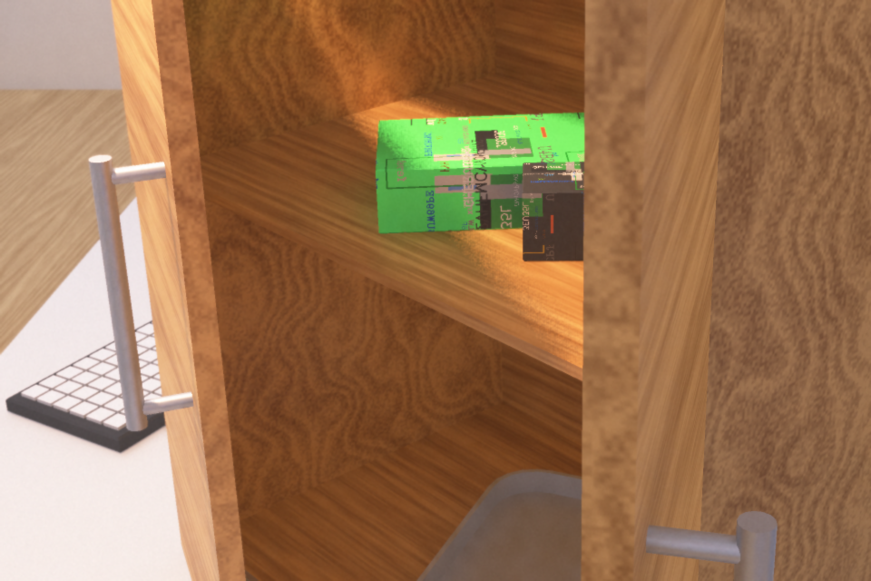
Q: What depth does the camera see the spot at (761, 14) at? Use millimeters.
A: 558
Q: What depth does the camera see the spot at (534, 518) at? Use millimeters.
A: 1017
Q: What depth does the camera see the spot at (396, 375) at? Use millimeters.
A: 1090
